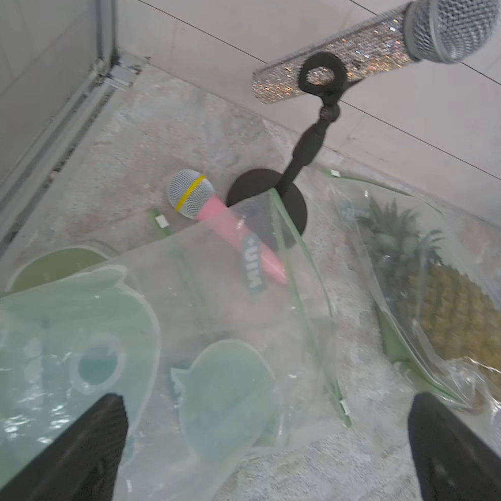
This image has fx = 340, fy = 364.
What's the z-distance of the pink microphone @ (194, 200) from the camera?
Approx. 37.9 centimetres.
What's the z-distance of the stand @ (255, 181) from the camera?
Approx. 45.4 centimetres.
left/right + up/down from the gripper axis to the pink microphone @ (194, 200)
8.5 centimetres left, 7.5 centimetres down.
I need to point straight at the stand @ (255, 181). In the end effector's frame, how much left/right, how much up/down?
2.0 centimetres left, 8.6 centimetres down.
